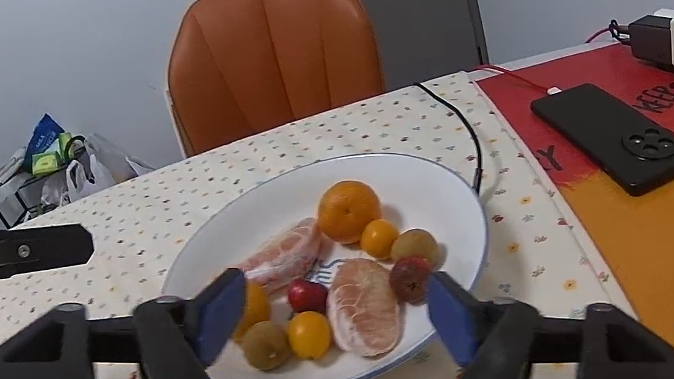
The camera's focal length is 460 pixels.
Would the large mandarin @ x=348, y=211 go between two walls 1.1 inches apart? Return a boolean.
False
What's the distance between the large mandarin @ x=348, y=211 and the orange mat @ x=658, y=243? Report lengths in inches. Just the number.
8
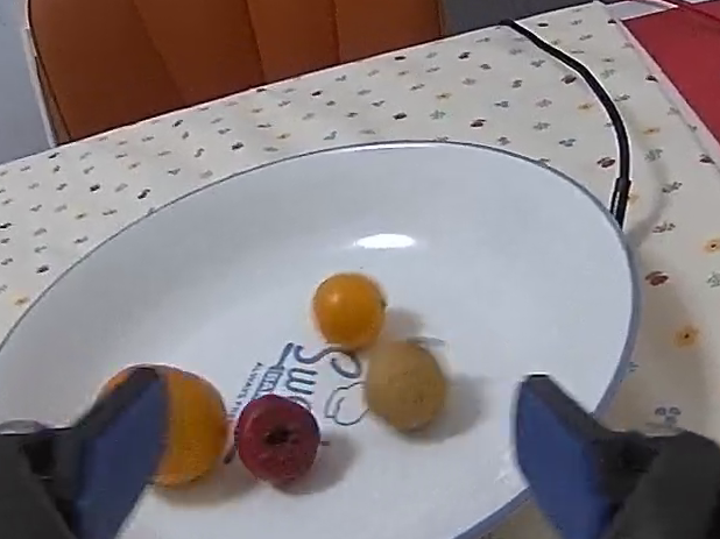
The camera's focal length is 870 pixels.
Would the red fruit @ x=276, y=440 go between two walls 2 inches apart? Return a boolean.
True
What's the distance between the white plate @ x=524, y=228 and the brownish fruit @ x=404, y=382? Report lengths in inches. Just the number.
3
